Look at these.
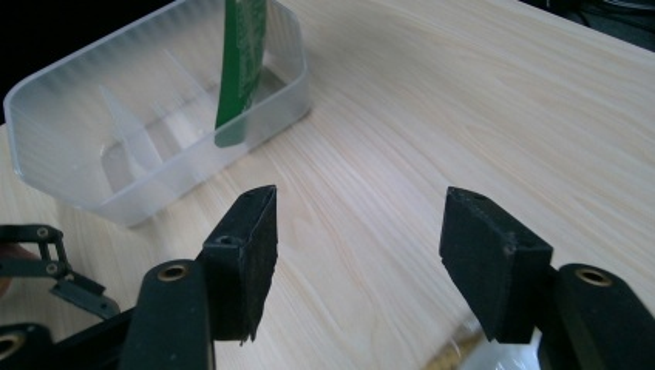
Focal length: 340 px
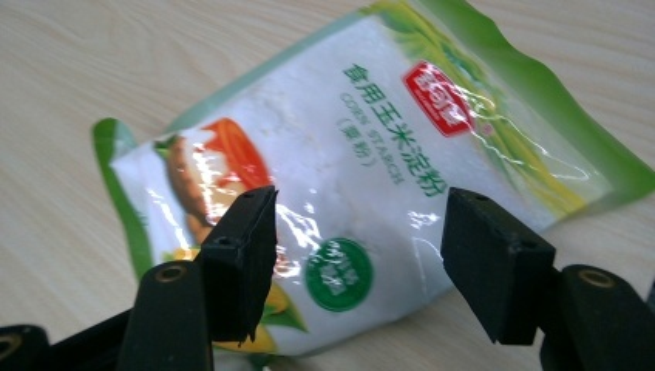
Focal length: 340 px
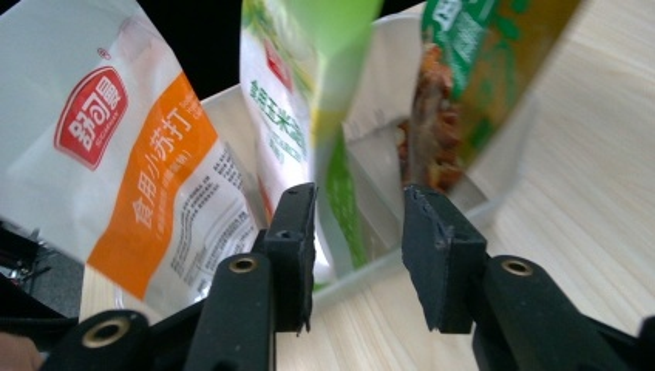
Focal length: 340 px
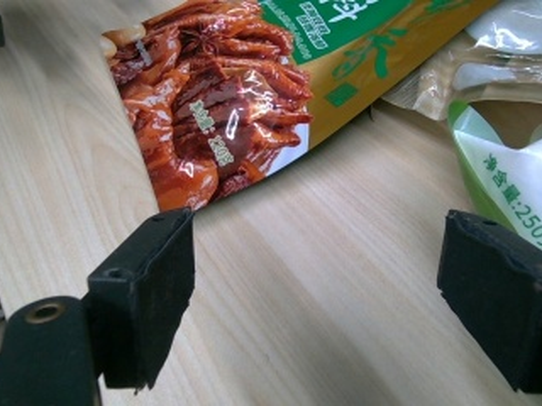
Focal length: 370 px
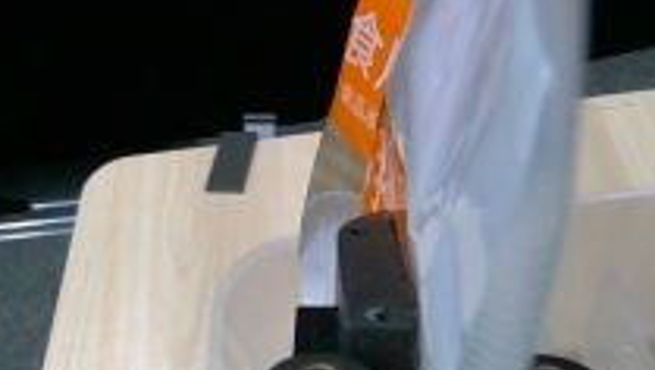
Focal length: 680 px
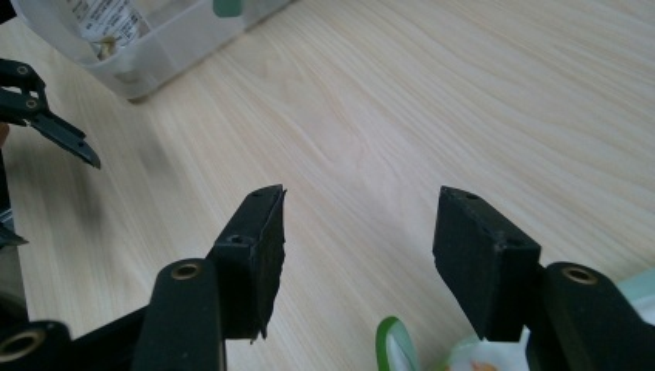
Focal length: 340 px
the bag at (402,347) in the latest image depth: 14.7 cm
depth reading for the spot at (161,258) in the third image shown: 15.1 cm
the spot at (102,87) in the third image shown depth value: 12.8 cm
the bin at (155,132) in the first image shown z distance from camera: 36.8 cm
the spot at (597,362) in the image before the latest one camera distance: 27.5 cm
